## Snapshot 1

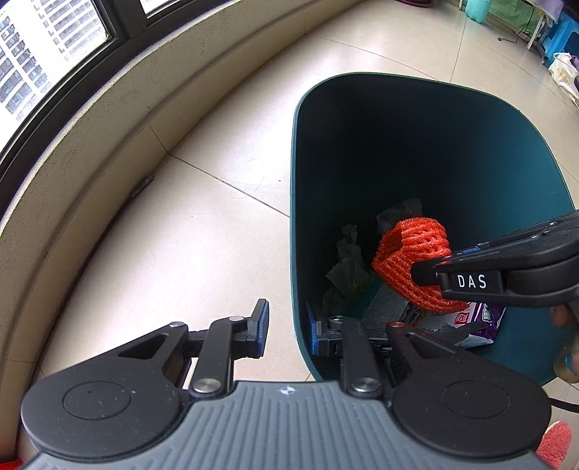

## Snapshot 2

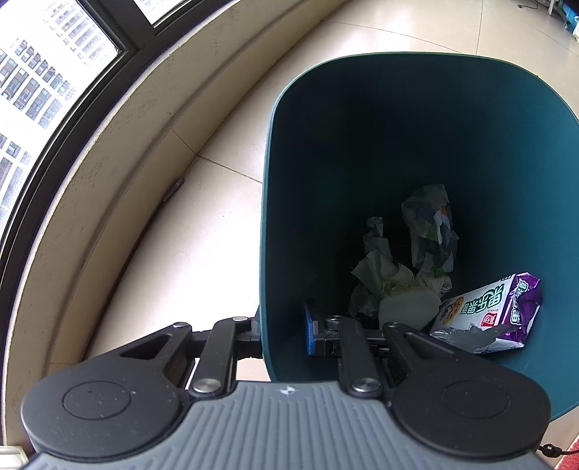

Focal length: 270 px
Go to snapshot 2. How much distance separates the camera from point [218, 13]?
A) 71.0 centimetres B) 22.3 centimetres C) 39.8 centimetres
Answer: C) 39.8 centimetres
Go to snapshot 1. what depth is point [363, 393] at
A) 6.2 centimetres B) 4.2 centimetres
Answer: A) 6.2 centimetres
